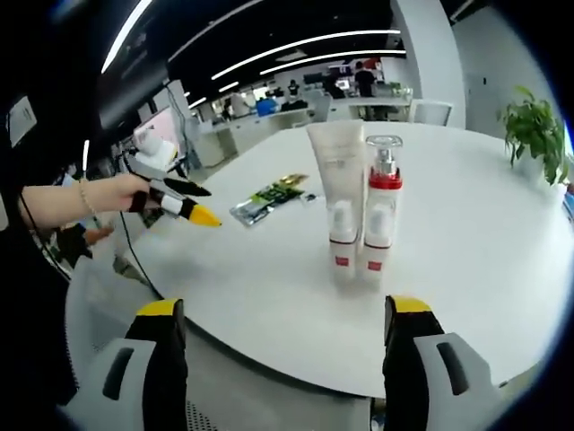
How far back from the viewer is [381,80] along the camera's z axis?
3078mm

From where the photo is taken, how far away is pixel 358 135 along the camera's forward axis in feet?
0.56

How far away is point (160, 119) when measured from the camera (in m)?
0.62

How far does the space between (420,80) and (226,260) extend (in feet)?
9.66

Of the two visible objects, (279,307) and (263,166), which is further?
(263,166)

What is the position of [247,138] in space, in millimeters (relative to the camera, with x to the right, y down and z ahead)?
(-588, -1253, 2829)

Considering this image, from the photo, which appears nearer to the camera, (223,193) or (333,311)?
(333,311)

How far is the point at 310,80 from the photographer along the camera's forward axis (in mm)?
4223

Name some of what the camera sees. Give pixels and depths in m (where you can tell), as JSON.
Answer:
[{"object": "white tube", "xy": [339, 197]}, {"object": "pump bottle", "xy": [380, 212], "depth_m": 0.152}, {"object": "potted plant", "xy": [537, 130]}]

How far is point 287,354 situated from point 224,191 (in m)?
0.52

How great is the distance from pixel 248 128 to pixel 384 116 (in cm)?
234.1

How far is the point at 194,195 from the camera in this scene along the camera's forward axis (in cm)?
34.8

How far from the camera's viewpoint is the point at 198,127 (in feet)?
10.81

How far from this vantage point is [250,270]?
299 millimetres

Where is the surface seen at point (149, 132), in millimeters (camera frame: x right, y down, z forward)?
(-213, -134, 223)

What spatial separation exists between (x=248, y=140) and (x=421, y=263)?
9.922 feet

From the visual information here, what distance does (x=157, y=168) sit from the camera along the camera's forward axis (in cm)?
25.0

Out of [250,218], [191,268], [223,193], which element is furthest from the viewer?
[223,193]
